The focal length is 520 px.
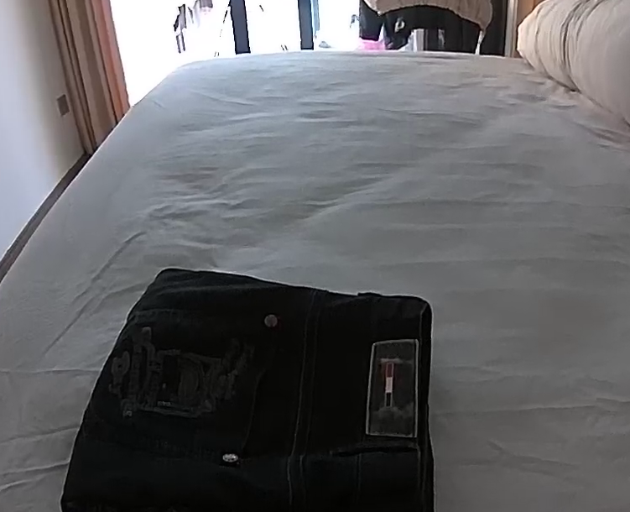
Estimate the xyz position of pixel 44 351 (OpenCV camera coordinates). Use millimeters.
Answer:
(-271, 84, 461)

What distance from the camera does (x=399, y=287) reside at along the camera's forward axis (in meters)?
0.507

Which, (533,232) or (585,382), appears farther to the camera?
(533,232)

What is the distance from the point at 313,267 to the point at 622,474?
1.167 ft

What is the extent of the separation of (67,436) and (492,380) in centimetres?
35.7

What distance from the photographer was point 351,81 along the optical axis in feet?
3.843

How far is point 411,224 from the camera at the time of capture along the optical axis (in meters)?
0.603

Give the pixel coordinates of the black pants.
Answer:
(260, 423)

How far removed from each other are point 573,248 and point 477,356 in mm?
237

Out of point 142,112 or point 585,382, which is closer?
point 585,382

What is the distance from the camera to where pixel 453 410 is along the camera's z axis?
1.223 ft

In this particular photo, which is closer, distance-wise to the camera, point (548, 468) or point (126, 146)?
point (548, 468)

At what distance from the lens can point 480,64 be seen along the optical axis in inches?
53.59

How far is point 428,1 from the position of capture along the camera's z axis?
74.29 inches

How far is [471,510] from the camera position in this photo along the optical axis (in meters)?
0.299

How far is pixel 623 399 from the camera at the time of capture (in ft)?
1.202

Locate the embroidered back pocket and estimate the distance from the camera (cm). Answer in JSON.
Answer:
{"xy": [176, 376], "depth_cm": 37.7}

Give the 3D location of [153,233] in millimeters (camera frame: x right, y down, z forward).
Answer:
(-199, -33, 622)

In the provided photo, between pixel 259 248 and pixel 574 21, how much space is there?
1009 mm
